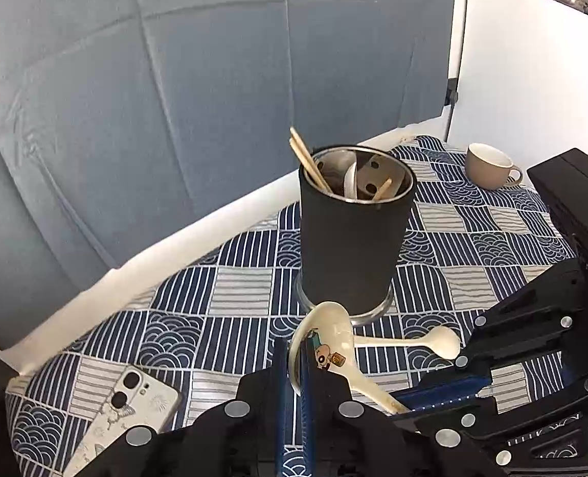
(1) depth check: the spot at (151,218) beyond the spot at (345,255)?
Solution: yes
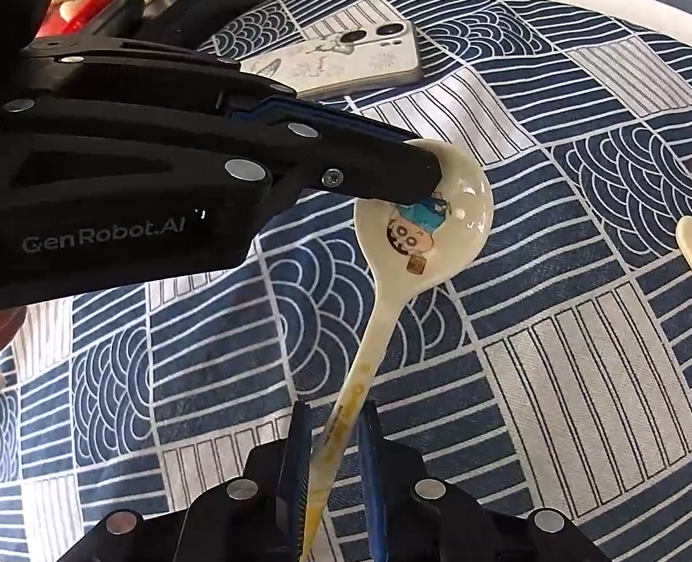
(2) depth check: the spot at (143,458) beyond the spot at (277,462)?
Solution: yes
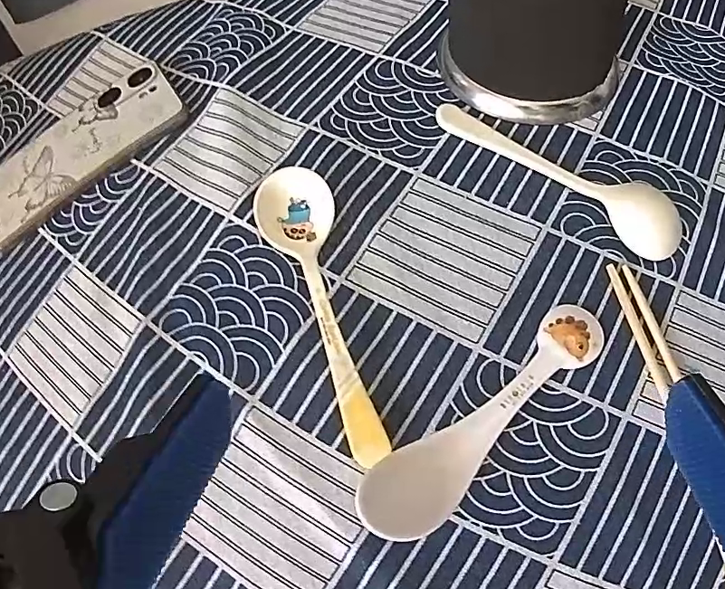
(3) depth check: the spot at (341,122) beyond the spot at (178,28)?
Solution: no
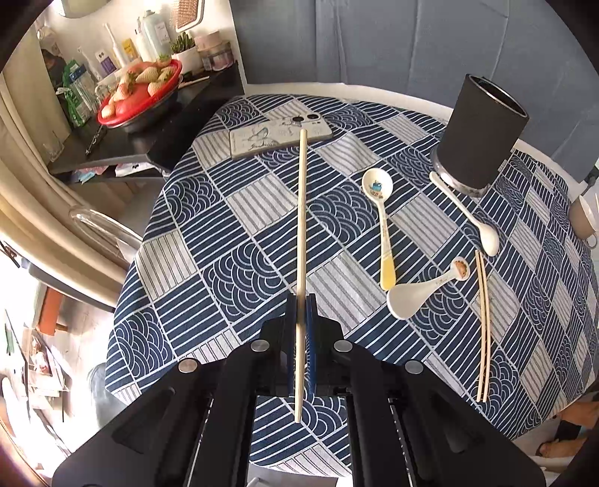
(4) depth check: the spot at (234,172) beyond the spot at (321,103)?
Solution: no
